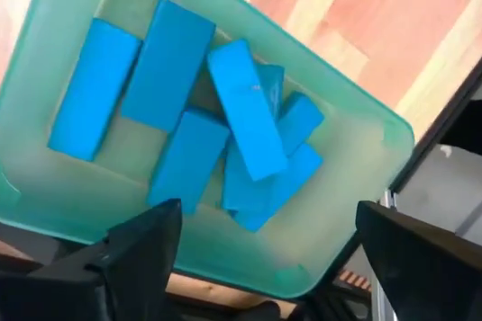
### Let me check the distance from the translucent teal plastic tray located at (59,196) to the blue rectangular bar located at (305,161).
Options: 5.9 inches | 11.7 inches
5.9 inches

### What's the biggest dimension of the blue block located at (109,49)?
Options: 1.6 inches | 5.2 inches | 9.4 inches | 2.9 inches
2.9 inches

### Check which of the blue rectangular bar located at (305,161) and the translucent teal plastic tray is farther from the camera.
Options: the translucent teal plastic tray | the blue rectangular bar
the blue rectangular bar

